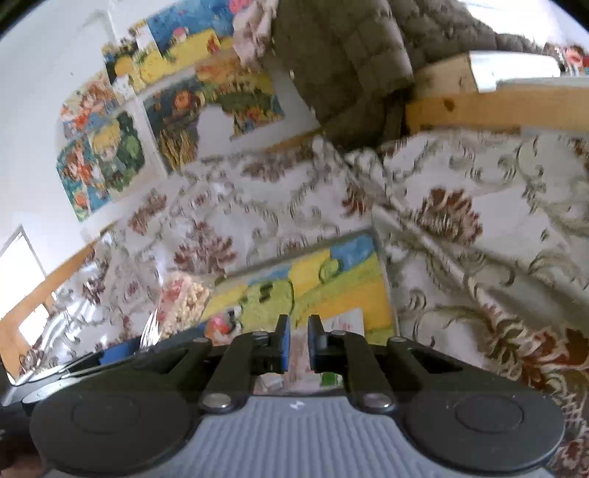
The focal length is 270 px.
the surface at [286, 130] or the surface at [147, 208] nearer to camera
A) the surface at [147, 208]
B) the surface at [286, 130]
A
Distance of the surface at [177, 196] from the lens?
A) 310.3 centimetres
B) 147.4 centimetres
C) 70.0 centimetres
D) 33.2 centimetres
C
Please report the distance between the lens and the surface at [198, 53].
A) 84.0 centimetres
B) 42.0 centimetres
A
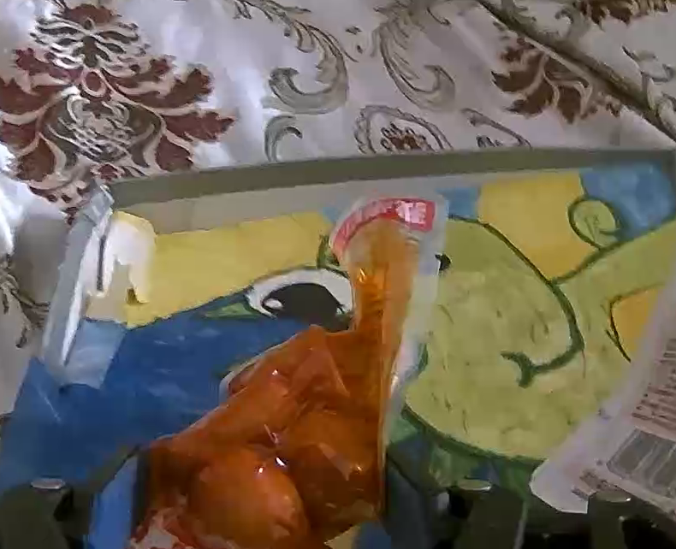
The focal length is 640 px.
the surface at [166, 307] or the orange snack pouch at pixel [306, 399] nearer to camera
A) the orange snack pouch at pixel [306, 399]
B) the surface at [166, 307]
A
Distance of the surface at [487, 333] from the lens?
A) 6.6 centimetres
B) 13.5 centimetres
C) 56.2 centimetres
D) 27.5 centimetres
D
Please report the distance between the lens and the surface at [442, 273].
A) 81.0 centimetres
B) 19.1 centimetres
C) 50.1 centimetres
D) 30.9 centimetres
D
